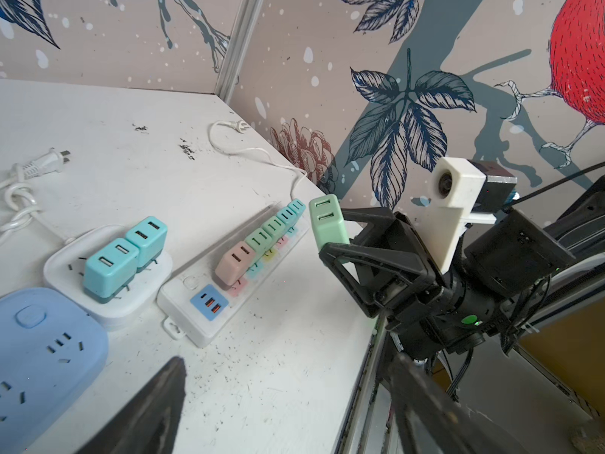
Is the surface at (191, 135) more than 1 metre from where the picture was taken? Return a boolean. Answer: false
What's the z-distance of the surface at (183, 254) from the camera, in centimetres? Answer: 35.4 centimetres
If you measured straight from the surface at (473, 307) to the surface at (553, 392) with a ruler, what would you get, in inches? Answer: 23.5 inches
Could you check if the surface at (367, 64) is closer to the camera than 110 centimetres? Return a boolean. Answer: true
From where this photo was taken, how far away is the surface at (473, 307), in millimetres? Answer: 270 millimetres
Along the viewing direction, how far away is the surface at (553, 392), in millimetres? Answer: 624 millimetres
